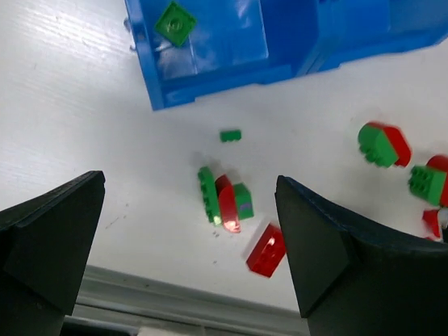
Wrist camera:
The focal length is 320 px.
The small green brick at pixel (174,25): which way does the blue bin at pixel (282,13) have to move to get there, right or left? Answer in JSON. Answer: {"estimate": "left"}
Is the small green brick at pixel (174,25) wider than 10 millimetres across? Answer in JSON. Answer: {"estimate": true}
